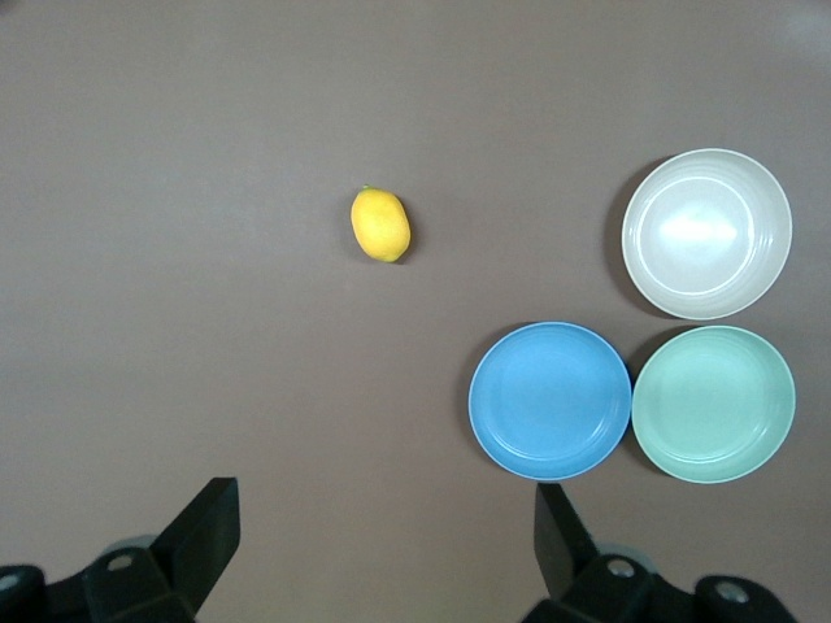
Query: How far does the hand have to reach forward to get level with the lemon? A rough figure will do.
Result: 39cm
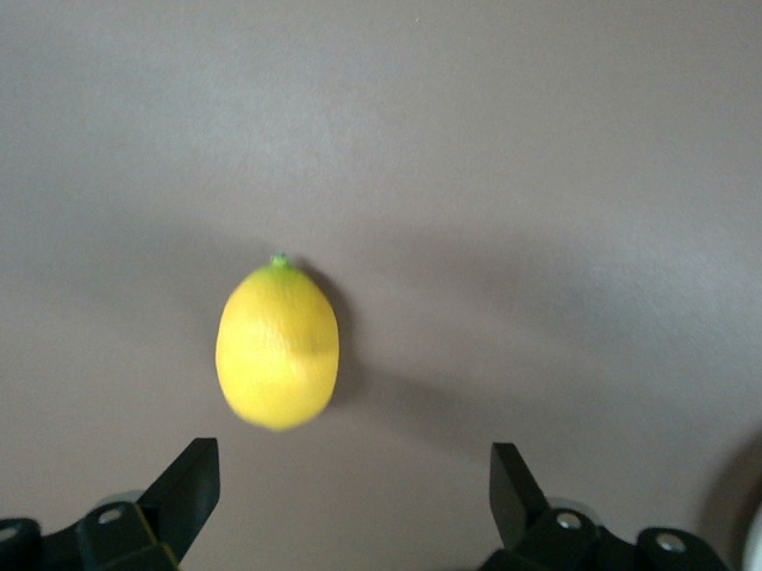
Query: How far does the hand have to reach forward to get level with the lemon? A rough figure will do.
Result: 5cm
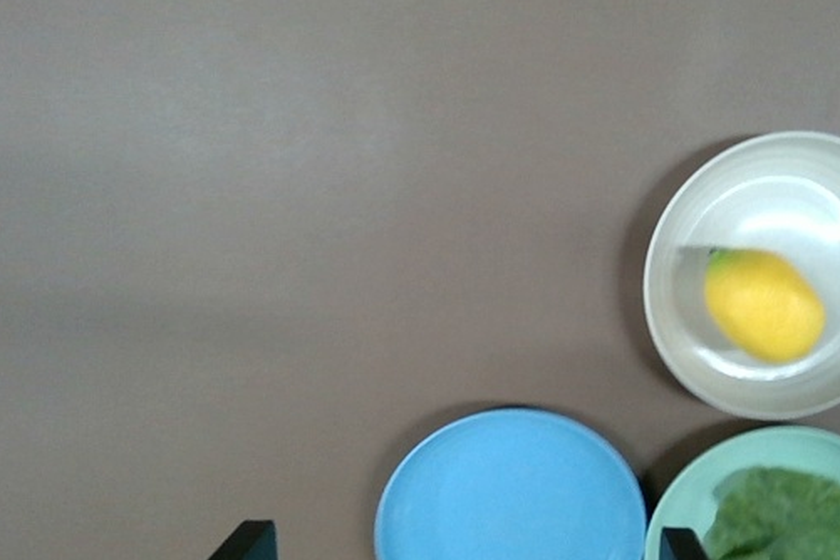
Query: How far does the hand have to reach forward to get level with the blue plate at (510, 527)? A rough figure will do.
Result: 32cm
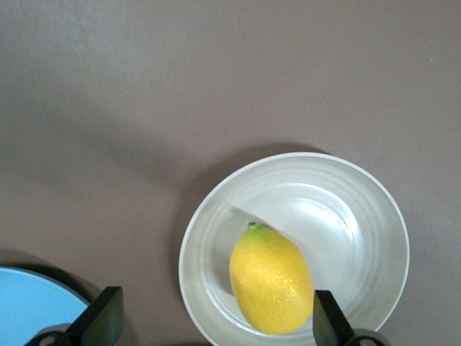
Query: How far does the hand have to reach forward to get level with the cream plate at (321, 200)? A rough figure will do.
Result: 12cm
